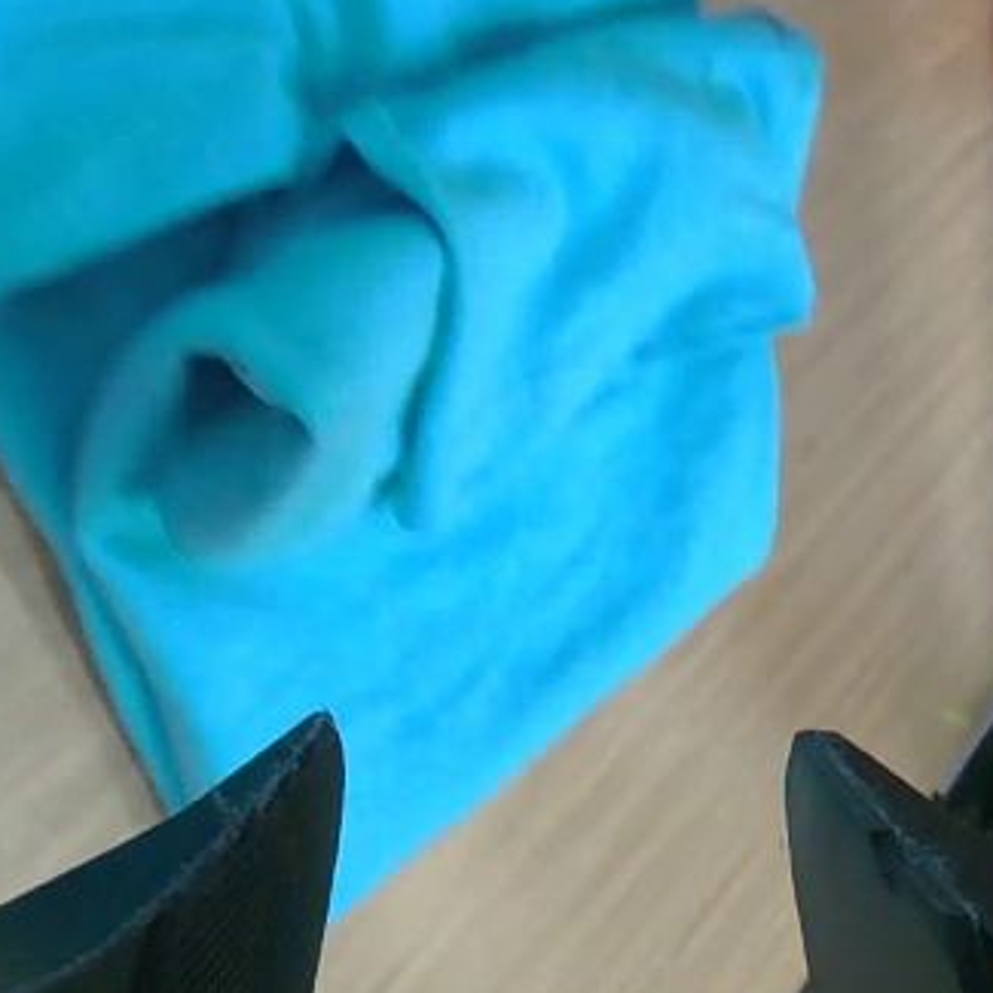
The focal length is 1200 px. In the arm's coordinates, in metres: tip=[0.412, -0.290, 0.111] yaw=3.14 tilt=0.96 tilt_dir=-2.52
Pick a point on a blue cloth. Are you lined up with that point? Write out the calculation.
Blue cloth: pixel (328, 200)
Spot straight below the gripper: (213, 583)
Gap right in the image ≈ 0.019 m
Gap up in the image ≈ 0.060 m
Image right, in the arm's axes = (cos(yaw), sin(yaw)) = (cos(3.14), sin(3.14)) = (-1.000, 0.002)
Image up, in the arm's axes = (-sin(yaw), cos(yaw)) = (-0.002, -1.000)
Move = gap right · image right + gap up · image up = 0.019 · (-1.000, 0.002) + 0.060 · (-0.002, -1.000) = (-0.019, -0.060) m
New position = tip + move = (0.412, -0.290) + (-0.019, -0.060) = (0.393, -0.350) m
Length of the move = √((-0.019)² + (-0.060)²) = 0.063 m
Lined up (within 0.02 m)? 0.063 ≥ 0.02, so no
